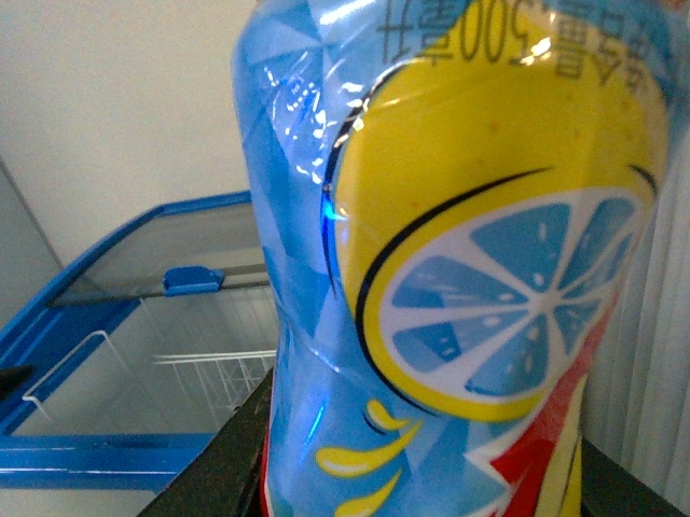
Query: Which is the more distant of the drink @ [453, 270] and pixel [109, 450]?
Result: Pixel [109, 450] is deeper.
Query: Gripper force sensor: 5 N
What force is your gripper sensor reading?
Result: My gripper force sensor is reading 5 N.
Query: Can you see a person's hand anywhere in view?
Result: No, there is no person's hand in view.
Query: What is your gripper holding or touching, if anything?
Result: The gripper appears to be holding a shiny blue and yellow package with a citrus slice printed on it.
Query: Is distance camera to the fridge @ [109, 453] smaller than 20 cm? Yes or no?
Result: no
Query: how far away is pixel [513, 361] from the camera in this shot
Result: Estimated at 6.2 cm.
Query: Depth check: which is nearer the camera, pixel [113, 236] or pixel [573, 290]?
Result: Pixel [573, 290] is closer to the camera.
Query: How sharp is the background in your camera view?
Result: Slightly soft and blurry.
